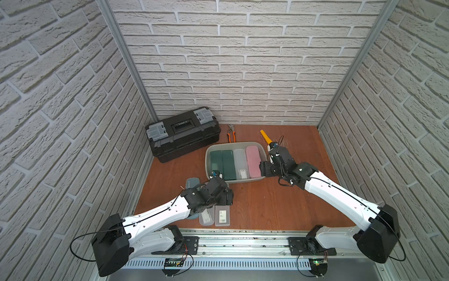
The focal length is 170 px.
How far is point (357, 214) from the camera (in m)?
0.436
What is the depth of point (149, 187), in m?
0.946
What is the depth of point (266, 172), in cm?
72.3
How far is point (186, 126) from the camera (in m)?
0.991
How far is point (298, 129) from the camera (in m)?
1.230
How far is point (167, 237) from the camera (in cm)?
61.3
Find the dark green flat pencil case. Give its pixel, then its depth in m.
(229, 169), 0.979 m
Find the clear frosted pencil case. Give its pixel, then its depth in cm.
(240, 168), 99.9 cm
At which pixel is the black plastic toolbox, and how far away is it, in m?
(171, 139), 0.930 m
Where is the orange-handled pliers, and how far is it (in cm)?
(231, 130), 119.9 cm
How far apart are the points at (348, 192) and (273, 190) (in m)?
0.479
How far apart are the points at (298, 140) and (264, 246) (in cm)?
69.3
